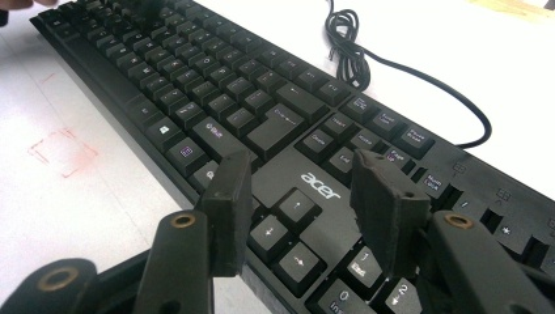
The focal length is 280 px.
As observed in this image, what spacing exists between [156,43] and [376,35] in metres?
0.199

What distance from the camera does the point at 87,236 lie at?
151mm

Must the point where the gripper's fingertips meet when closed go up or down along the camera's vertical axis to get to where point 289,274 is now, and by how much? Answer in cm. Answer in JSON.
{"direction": "down", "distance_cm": 4.1}

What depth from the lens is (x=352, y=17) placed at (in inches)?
10.95

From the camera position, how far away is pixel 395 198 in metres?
0.072

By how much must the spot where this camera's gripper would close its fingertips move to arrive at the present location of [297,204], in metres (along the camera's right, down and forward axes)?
(0.001, 0.015, 0.027)

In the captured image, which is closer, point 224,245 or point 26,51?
point 224,245

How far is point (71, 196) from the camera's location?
6.53 inches

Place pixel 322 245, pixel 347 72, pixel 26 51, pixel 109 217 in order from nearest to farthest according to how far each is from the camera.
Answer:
pixel 322 245, pixel 109 217, pixel 347 72, pixel 26 51

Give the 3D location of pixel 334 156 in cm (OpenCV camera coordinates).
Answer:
(3.2, -0.1, 15.5)

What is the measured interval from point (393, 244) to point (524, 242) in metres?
0.094

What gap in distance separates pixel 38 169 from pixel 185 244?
17.5 centimetres

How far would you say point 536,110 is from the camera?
209mm

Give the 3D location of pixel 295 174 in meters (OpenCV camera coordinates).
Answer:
(0.010, 0.009, 0.153)

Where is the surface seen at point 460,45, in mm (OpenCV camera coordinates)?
(171, -104, 262)

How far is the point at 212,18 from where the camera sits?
25.0cm

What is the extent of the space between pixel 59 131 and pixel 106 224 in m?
0.092

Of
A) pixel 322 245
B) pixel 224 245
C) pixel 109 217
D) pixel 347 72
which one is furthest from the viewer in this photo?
pixel 347 72

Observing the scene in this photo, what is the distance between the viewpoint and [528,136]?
19.3 cm

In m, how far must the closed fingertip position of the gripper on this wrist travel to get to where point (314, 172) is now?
0.043

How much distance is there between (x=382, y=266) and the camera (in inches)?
3.09

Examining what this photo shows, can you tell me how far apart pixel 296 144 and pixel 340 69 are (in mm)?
102

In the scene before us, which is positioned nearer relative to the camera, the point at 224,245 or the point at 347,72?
the point at 224,245

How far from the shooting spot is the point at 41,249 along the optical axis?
0.147 metres

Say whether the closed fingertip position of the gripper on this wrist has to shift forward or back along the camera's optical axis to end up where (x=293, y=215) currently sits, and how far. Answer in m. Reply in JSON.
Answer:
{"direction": "forward", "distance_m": 0.024}

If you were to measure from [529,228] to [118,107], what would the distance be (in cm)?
24.1
